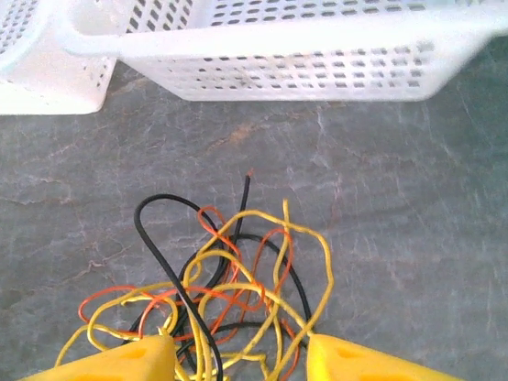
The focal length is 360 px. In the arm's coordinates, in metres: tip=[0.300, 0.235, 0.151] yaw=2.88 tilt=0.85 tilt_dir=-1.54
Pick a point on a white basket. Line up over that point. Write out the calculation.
White basket: at (209, 49)
Where the gripper would land: (311, 349)
Gap right in the image ≈ -0.025 m
Gap up in the image ≈ 0.135 m
Image right, in the arm's axes = (cos(yaw), sin(yaw)) = (cos(2.88), sin(2.88)) = (-0.966, 0.259)
Image up, in the arm's axes = (-sin(yaw), cos(yaw)) = (-0.259, -0.966)
Move = gap right × image right + gap up × image up = -0.025 × (-0.966, 0.259) + 0.135 × (-0.259, -0.966) = (-0.011, -0.137) m
Goal = tip + move = (0.300, 0.235) + (-0.011, -0.137) = (0.289, 0.098) m
Distance to move = √((-0.011)² + (-0.137)²) = 0.137 m
Lined up before the move (within 0.02 m)? 0.137 ≥ 0.02, so no
